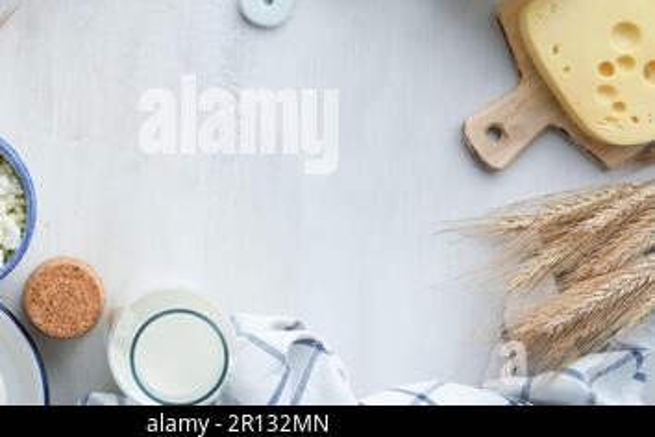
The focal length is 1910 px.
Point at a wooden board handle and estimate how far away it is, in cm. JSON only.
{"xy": [509, 124], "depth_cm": 112.7}
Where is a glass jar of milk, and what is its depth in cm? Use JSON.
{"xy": [171, 349], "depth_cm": 106.8}
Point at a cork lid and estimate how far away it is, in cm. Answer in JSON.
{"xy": [63, 297], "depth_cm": 107.9}
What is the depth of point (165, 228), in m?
1.119
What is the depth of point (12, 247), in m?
1.048
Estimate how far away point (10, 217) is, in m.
1.046
